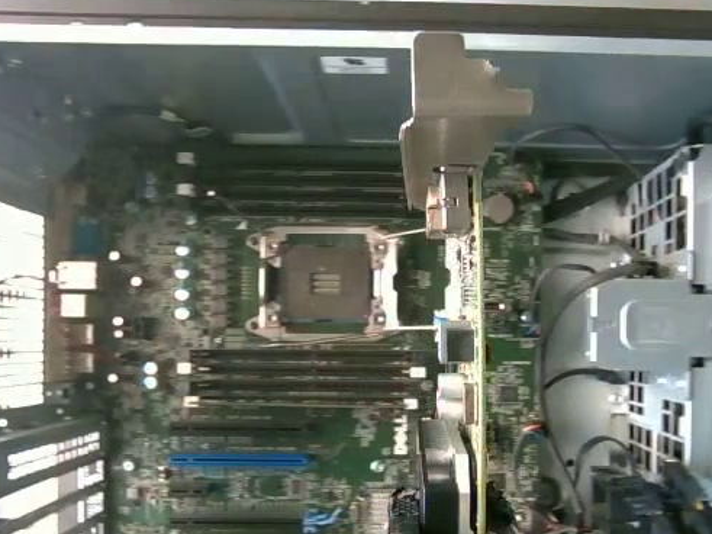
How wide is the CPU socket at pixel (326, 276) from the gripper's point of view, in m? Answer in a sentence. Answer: To grasp the CPU socket at pixel (326, 276), the gripper must open about 0.087 m.
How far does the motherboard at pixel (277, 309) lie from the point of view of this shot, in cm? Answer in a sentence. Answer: Along the camera's viewing axis, the motherboard at pixel (277, 309) is 37.5 cm out.
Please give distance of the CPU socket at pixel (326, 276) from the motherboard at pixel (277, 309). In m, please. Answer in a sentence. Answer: The distance from the CPU socket at pixel (326, 276) to the motherboard at pixel (277, 309) is 0.039 m.
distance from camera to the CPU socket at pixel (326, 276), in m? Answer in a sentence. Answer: The camera sees the CPU socket at pixel (326, 276) at a depth of 0.377 m.
